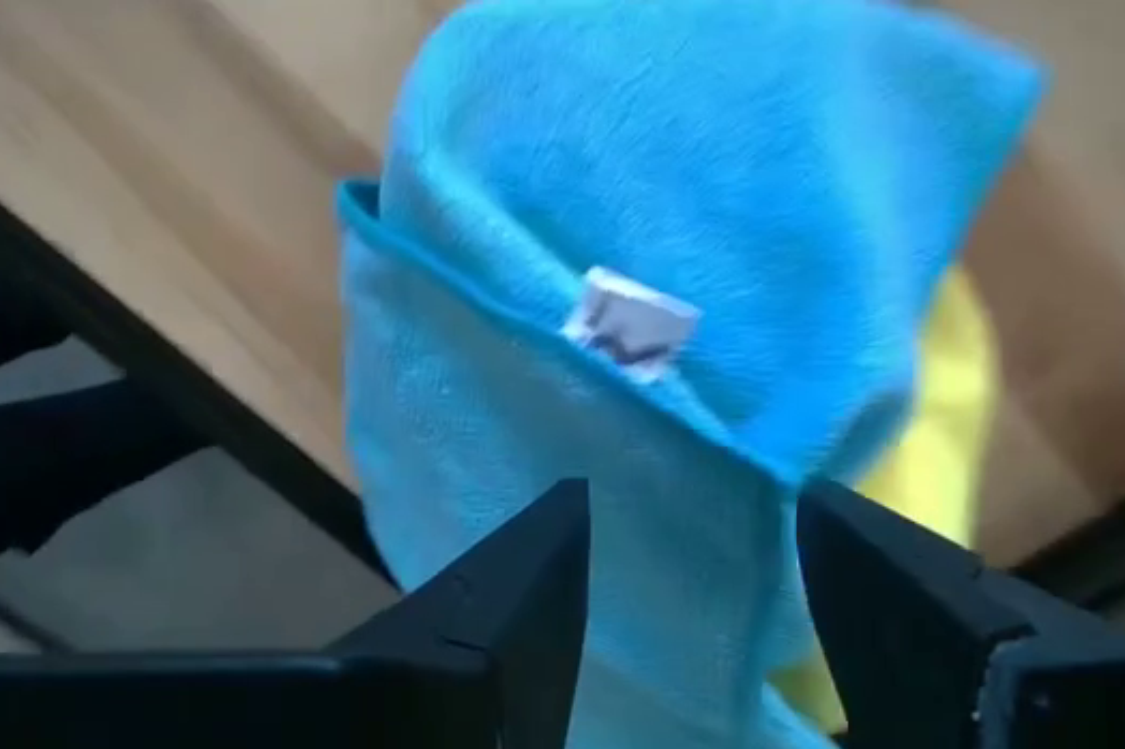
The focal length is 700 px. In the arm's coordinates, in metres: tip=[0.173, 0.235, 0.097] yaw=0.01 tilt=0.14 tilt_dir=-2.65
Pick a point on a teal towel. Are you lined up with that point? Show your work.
Teal towel: pixel (647, 430)
Spot straight below the gripper: (709, 444)
Gap right in the picture ≈ -0.011 m
Gap up in the picture ≈ 0.003 m
Picture right, in the arm's axes = (cos(yaw), sin(yaw)) = (cos(0.01), sin(0.01)) = (1.000, 0.010)
Picture up, in the arm's axes = (-sin(yaw), cos(yaw)) = (-0.010, 1.000)
Move = gap right · picture right + gap up · picture up = -0.011 · (1.000, 0.010) + 0.003 · (-0.010, 1.000) = (-0.011, 0.003) m
New position = tip + move = (0.173, 0.235) + (-0.011, 0.003) = (0.162, 0.238) m
Length of the move = √((-0.011)² + 0.003²) = 0.011 m
Lined up (within 0.02 m)? 0.011 < 0.02, so yes
